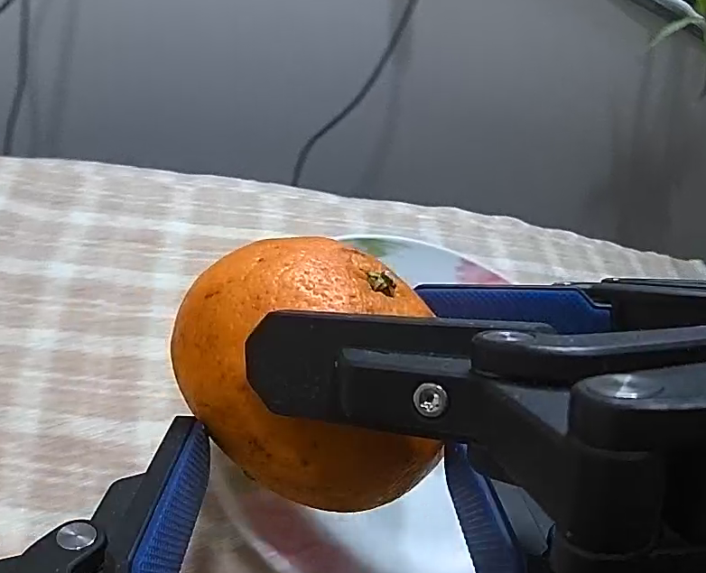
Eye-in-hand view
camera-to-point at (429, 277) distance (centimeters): 25.6
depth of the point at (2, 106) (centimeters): 37.3
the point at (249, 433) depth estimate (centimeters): 10.7
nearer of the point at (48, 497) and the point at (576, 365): point at (576, 365)
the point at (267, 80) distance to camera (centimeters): 41.7
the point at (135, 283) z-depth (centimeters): 23.2
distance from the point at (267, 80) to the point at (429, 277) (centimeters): 24.8
